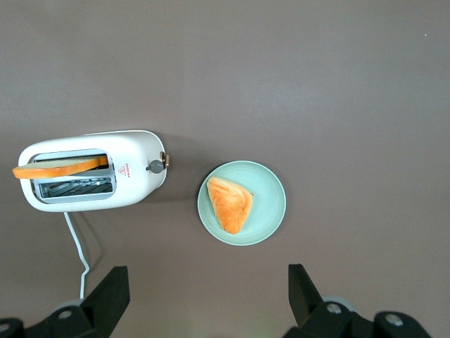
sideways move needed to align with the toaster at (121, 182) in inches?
6.9 inches left or so.
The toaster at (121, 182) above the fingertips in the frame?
Yes.
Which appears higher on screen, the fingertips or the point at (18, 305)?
The fingertips are higher in the image.
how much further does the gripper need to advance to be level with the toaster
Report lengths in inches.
Around 12.1 inches to go.
